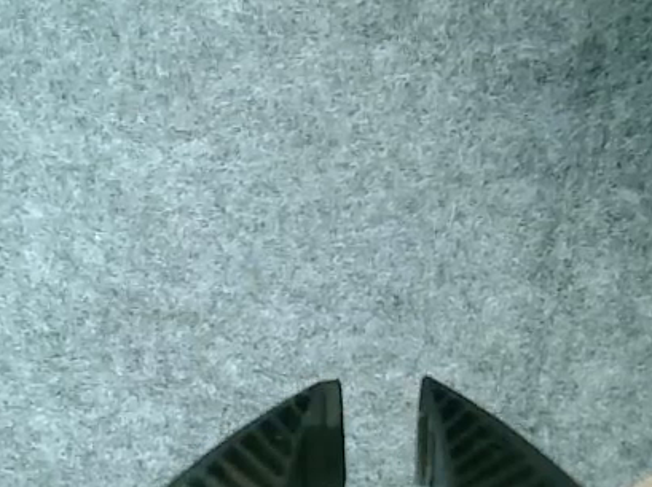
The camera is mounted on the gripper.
How far is pixel (x=501, y=312) from me, looking through this camera?
Answer: 224 mm
distance from camera to pixel (x=139, y=210)?
Answer: 248 mm
the depth at pixel (x=400, y=269)?
Answer: 230 mm
